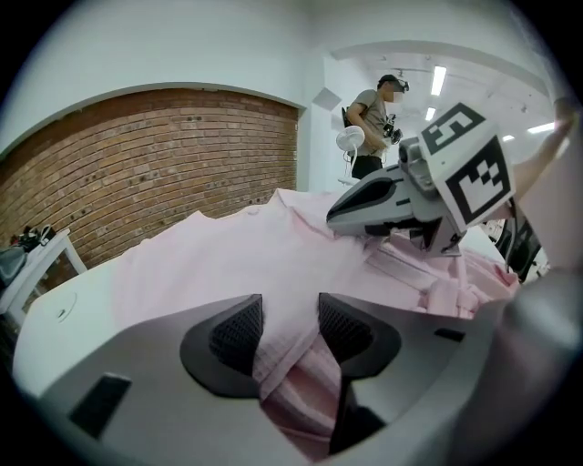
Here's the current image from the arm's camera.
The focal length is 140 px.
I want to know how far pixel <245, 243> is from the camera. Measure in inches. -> 5.8
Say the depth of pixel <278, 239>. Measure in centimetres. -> 15.3
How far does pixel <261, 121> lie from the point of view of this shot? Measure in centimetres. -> 106.0
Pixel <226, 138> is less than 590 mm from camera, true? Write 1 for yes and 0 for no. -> 0
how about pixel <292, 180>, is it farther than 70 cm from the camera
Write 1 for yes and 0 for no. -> 1
